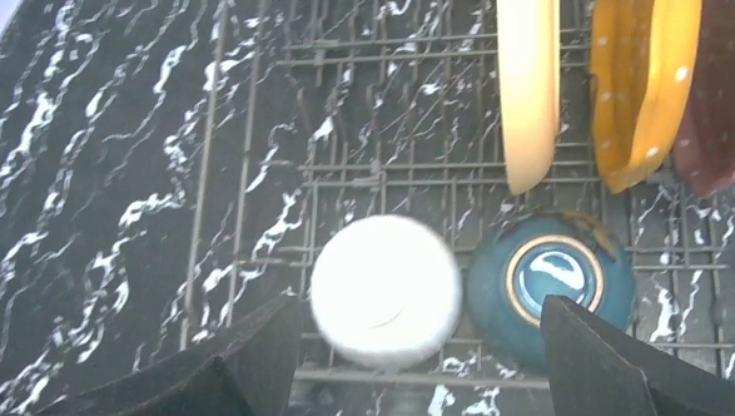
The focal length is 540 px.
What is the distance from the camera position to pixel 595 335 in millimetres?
101

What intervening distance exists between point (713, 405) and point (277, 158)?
0.454m

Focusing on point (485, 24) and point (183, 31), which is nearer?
point (485, 24)

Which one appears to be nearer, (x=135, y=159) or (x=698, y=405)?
(x=698, y=405)

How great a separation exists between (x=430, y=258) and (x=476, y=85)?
0.170 metres

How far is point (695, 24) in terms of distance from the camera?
250 mm

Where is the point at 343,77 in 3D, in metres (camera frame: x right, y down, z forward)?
(-0.019, -0.117, 0.498)

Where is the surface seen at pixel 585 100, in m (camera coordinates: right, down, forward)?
(0.180, -0.088, 0.434)

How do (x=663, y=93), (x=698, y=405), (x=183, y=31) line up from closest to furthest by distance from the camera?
(x=698, y=405) < (x=663, y=93) < (x=183, y=31)

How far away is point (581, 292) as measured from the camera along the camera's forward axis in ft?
1.059

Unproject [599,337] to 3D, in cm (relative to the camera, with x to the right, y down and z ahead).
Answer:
(4.5, 2.5, 10.0)

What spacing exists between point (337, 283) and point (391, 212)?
101mm

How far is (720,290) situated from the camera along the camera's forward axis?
1.212ft

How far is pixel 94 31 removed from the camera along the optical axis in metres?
0.590

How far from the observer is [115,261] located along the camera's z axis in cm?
51.5

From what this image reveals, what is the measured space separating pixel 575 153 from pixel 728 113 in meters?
0.130

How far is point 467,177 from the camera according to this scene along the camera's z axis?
1.459 feet

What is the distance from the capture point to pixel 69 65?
587 millimetres

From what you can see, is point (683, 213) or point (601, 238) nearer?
point (601, 238)

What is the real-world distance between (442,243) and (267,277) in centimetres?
16.2

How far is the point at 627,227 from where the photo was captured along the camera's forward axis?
1.308 ft

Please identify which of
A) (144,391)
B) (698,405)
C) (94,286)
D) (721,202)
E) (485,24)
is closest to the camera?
(698,405)

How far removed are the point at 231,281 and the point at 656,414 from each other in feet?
1.415
